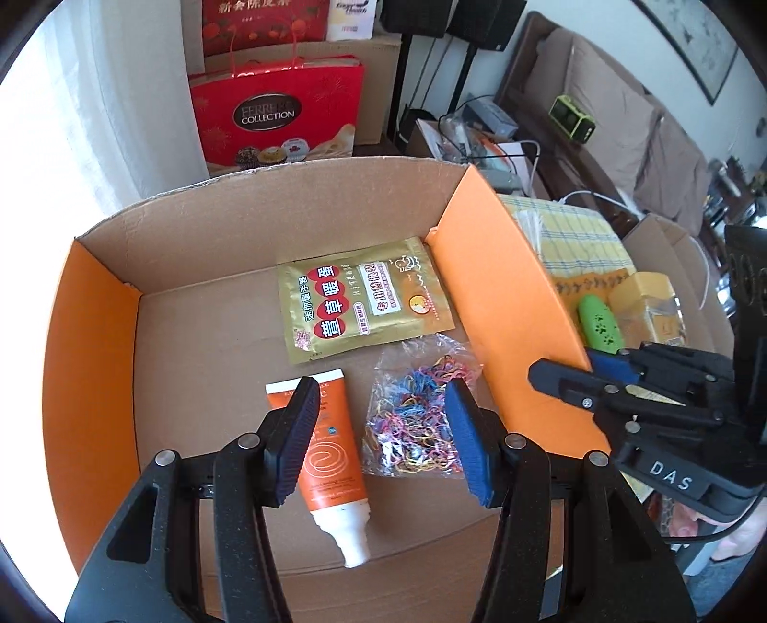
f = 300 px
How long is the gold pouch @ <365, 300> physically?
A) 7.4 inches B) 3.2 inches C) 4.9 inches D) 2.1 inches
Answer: C) 4.9 inches
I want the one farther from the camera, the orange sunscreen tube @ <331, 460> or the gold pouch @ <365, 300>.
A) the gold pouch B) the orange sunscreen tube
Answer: A) the gold pouch
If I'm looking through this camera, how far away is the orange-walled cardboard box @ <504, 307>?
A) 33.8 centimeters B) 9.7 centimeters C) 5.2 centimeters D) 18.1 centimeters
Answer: D) 18.1 centimeters
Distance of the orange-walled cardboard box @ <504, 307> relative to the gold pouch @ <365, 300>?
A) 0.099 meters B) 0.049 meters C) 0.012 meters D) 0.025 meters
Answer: A) 0.099 meters
